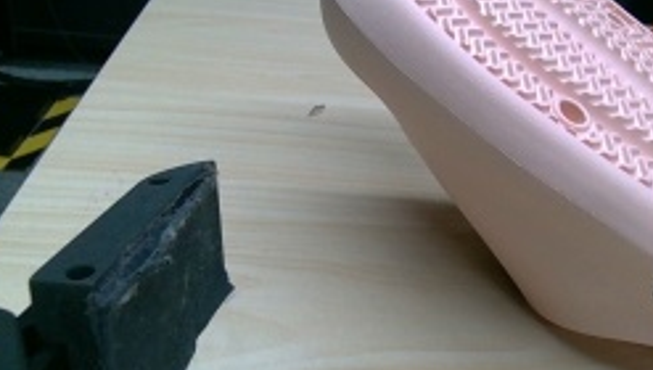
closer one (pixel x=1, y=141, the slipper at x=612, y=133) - The slipper at x=612, y=133.
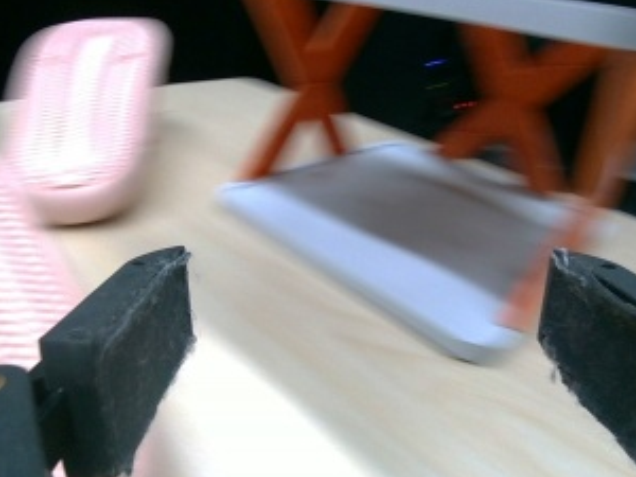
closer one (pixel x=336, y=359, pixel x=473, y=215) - Pixel x=336, y=359.
